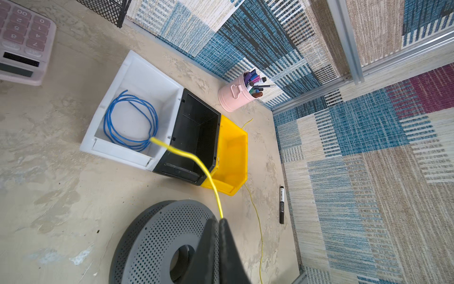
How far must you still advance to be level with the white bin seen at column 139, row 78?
Around 28.8 cm.
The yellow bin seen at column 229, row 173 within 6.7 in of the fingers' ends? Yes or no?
No.
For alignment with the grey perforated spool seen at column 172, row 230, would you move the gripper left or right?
Left.
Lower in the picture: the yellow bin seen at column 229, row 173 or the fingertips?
The fingertips.
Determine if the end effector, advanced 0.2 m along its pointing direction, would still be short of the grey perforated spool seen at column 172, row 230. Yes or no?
No.
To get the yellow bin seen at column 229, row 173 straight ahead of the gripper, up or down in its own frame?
Down.
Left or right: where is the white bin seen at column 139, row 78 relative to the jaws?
Left.
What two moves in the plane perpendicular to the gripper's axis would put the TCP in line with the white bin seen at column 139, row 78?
Left: 15.8 cm and up: 4.2 cm.
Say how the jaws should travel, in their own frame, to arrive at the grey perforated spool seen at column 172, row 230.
Left: 7.7 cm, down: 17.4 cm and forward: 12.1 cm.
